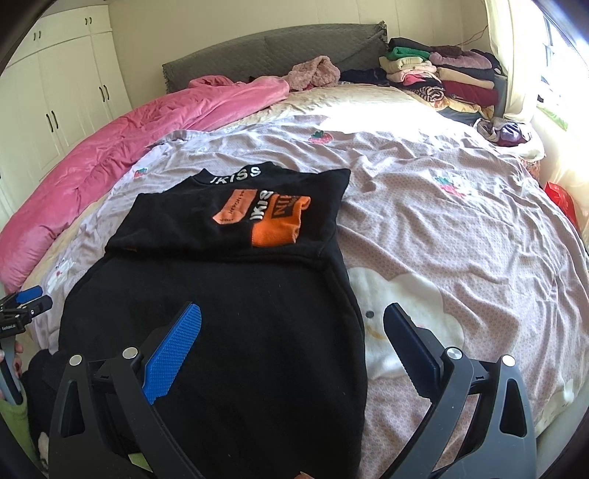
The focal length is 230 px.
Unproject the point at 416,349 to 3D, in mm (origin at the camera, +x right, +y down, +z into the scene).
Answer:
(49, 42, 72)

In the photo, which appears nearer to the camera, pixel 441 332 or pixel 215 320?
pixel 441 332

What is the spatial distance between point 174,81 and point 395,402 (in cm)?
259.9

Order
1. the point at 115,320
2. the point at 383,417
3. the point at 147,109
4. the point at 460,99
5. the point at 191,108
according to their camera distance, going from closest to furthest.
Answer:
the point at 383,417 → the point at 115,320 → the point at 191,108 → the point at 147,109 → the point at 460,99

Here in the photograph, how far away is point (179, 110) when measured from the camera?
0.761 metres

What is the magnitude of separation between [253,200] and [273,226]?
7.0cm

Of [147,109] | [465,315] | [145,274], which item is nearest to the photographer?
[465,315]

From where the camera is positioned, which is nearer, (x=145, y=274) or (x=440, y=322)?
(x=440, y=322)

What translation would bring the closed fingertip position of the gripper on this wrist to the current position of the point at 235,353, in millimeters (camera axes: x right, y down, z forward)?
(-50, 58, 42)

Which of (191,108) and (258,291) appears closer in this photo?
(258,291)

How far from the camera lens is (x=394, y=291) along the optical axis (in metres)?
0.186

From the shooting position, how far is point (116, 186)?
21.65 inches

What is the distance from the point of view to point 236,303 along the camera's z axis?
20.1 cm

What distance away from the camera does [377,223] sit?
255 mm

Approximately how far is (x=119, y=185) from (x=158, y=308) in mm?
600

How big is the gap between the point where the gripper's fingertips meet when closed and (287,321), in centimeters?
6.0

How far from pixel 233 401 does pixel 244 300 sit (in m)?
0.094

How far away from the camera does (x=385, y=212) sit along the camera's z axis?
270 mm

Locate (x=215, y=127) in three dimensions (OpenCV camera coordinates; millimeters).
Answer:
(-325, -482, 828)

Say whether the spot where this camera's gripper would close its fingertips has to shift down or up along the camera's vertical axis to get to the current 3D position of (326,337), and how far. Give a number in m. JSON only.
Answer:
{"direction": "down", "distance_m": 0.038}

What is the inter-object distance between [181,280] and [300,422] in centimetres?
18.7

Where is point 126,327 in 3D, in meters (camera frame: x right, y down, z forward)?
(-0.190, 0.097, 0.193)

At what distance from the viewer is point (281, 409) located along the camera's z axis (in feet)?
0.446

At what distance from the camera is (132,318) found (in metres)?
0.200

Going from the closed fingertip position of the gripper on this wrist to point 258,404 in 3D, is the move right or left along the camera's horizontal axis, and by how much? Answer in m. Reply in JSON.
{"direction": "left", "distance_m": 0.028}

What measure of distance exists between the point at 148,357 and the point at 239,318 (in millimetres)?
131

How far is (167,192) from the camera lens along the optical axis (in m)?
0.392
